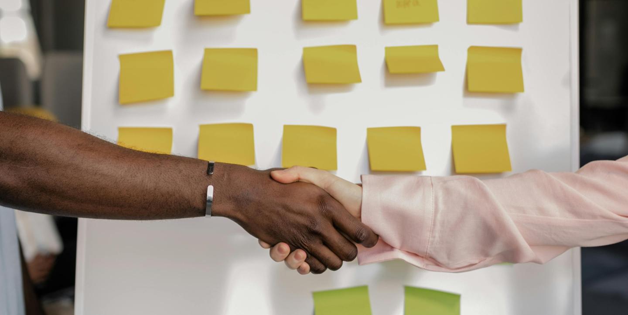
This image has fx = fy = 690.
Side to side, the width of the yellow sticky note @ (395,149) is about 7.6 centimetres.
